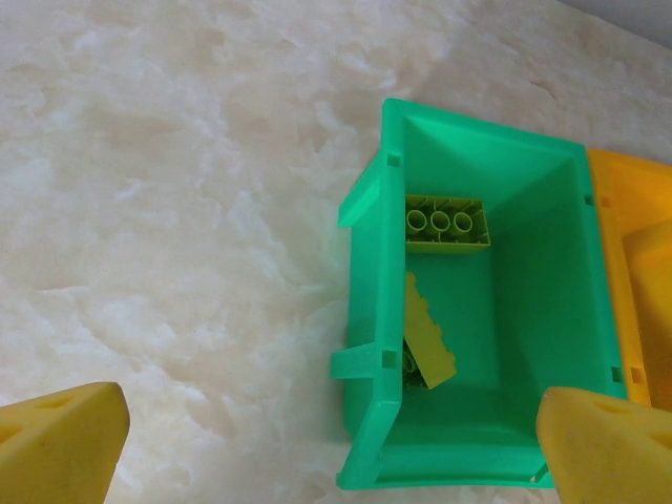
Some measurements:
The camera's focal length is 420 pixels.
Looking at the image, how far left or right of the fingertips is the orange container seen at (633, 186), in inches?

Right: 7.2 inches.

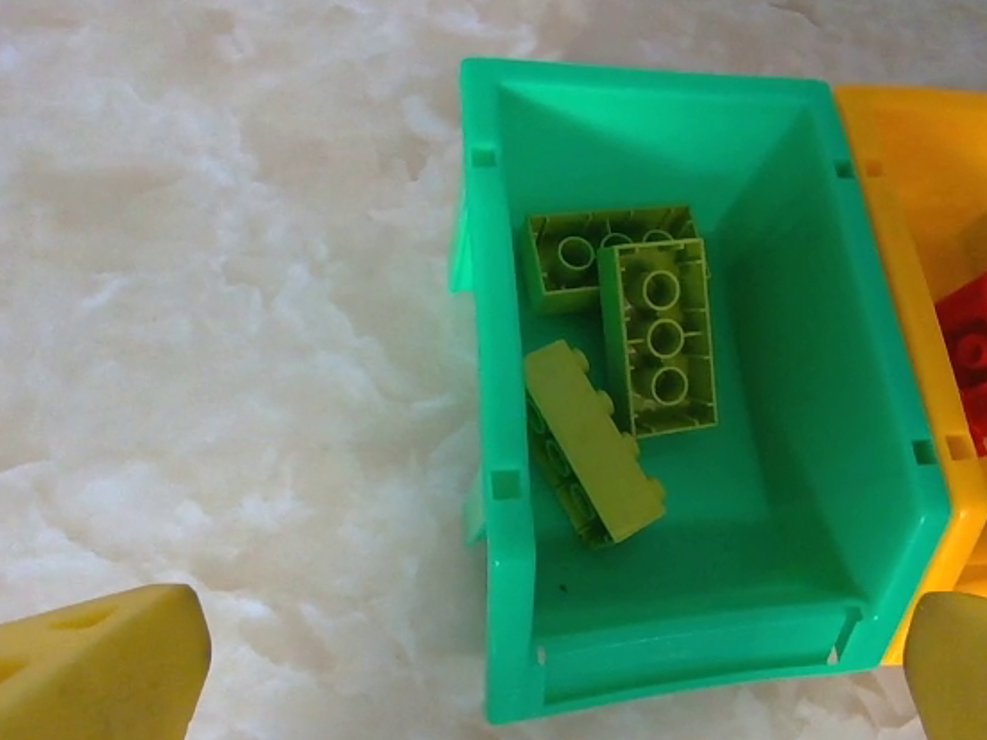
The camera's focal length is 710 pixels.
Looking at the image, how far left or right of the fingertips is the yellow-green lego seen at (588, 459), in inches?

Right: 0.4 inches.

